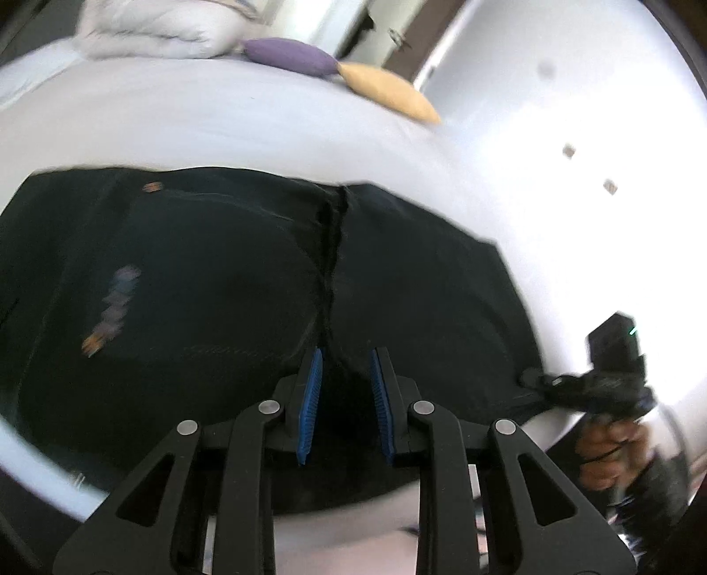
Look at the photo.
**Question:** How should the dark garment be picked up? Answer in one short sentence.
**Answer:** Pinch a fold of the fabric firmly and lift it slowly.

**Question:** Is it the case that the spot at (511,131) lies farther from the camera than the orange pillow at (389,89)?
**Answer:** Yes.

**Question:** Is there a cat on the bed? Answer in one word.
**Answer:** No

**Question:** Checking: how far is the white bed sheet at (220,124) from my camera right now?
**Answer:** 33.5 cm.

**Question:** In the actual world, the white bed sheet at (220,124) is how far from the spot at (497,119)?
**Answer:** 238.2 cm.

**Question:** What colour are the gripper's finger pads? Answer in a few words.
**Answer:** Blue

